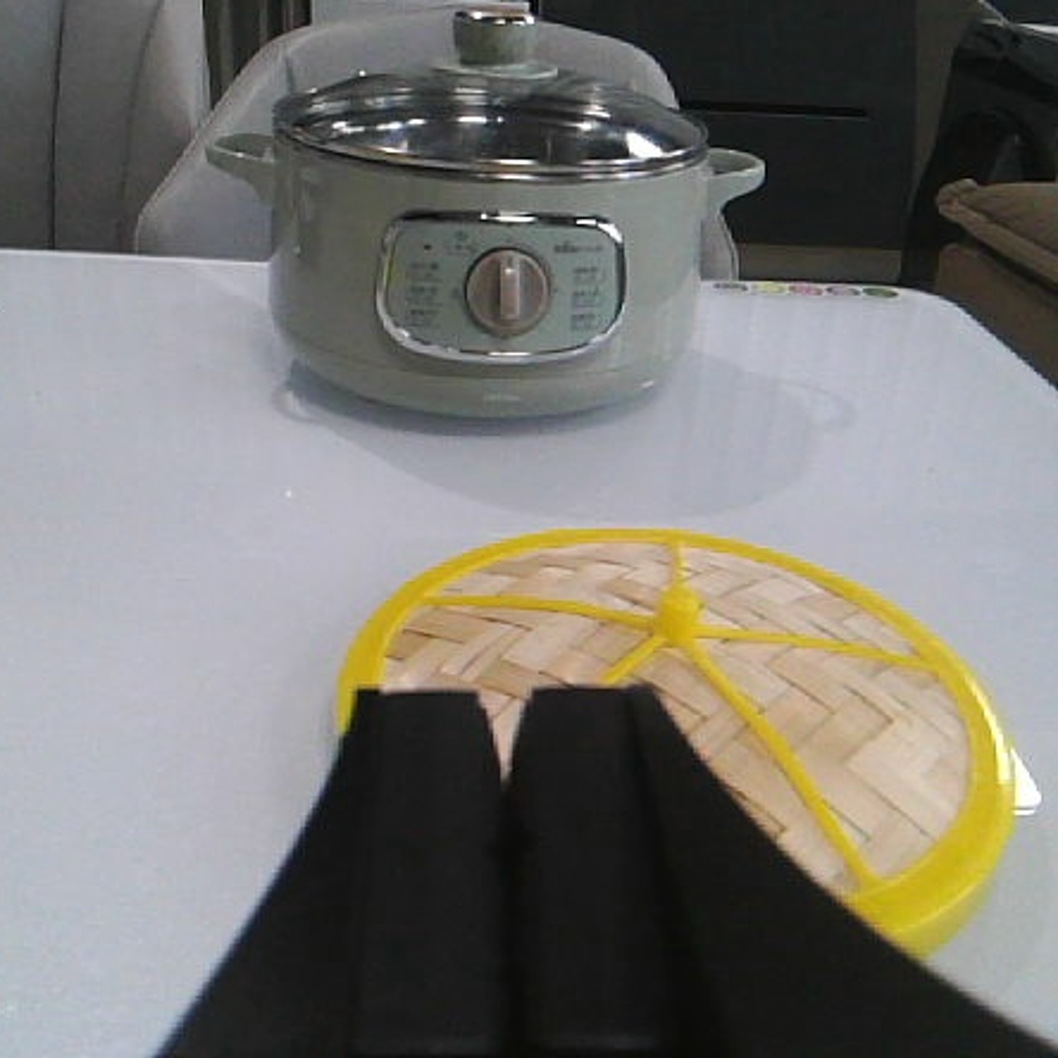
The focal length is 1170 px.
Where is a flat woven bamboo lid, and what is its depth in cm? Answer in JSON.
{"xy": [739, 677], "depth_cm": 37.4}
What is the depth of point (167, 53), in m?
1.369
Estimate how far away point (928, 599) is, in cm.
49.8
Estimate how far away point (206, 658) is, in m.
0.431
